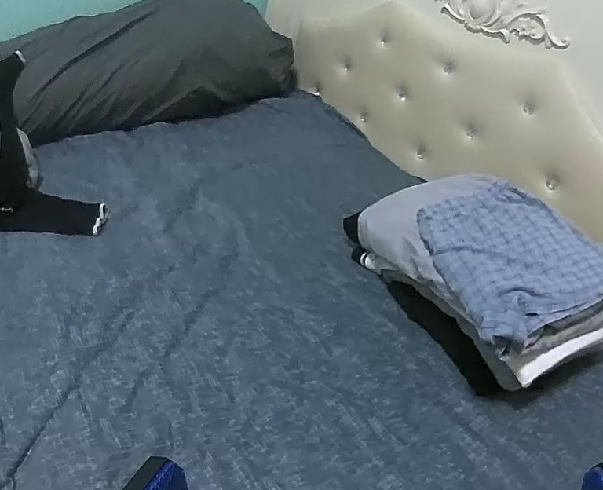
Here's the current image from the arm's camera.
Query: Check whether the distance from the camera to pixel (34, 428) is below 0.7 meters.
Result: yes
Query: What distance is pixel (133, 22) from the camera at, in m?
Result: about 1.029 meters
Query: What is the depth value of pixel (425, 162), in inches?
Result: about 39.3 inches
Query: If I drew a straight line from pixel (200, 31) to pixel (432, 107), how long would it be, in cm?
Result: about 56.8 centimeters
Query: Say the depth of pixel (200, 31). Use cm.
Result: about 105.6 centimeters
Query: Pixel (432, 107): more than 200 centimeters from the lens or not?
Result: no
